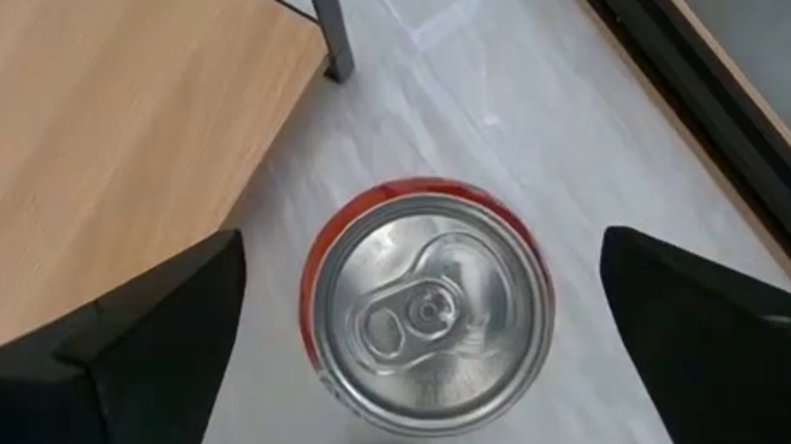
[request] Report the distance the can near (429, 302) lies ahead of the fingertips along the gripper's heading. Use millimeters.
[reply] It's 15 mm.
